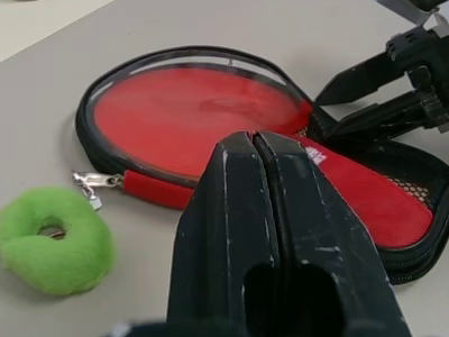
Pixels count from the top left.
From where this photo was taken, how far away is the green fuzzy charm? Round it. Spell it out. Twenty-three centimetres.
How wide is the green fuzzy charm, so I know how far to open the claw? Round it. Spell it out. Five centimetres.
